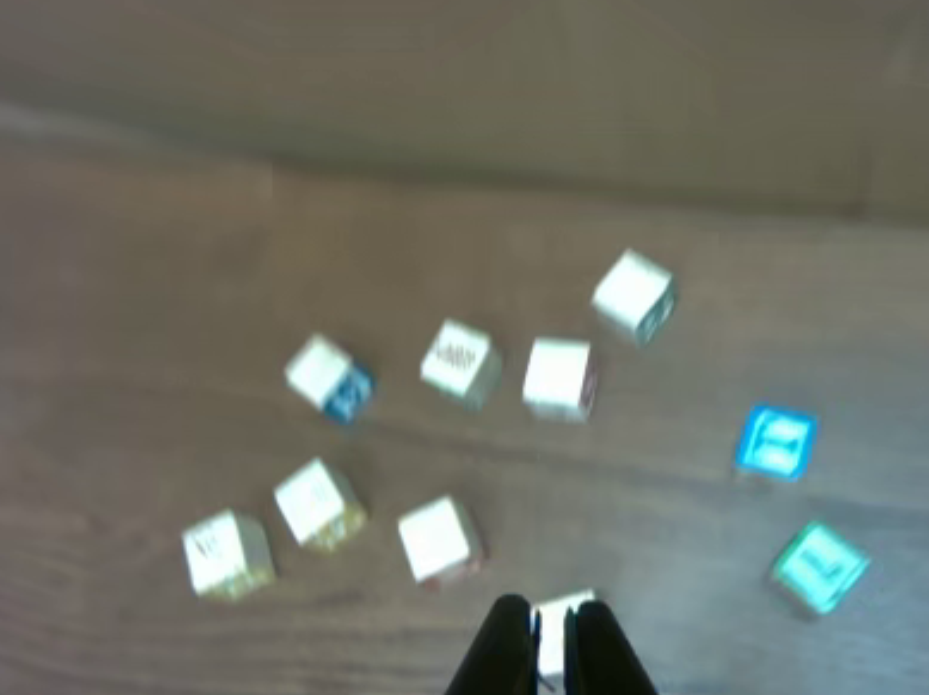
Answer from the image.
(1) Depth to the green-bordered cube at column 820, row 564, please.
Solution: ~33.2 cm.
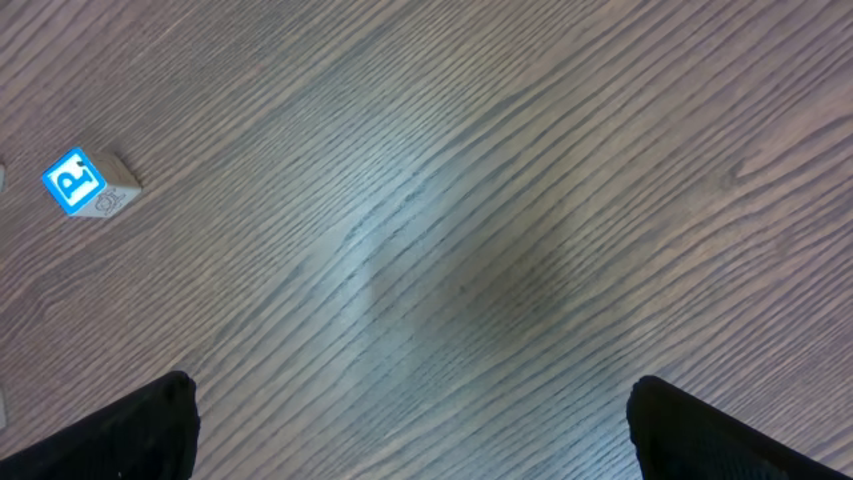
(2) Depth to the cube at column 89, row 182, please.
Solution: ~24.9 cm.
